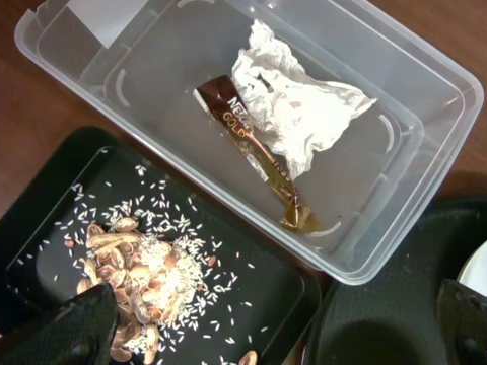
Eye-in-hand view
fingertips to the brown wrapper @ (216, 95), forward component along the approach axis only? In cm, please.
24.2 cm
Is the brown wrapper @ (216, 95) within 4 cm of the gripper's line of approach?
No
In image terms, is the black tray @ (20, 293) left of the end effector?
Yes
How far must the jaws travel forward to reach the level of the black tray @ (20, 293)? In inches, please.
6.2 in
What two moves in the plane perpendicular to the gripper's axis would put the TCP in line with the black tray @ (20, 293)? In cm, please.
24.3 cm to the left and 15.5 cm down
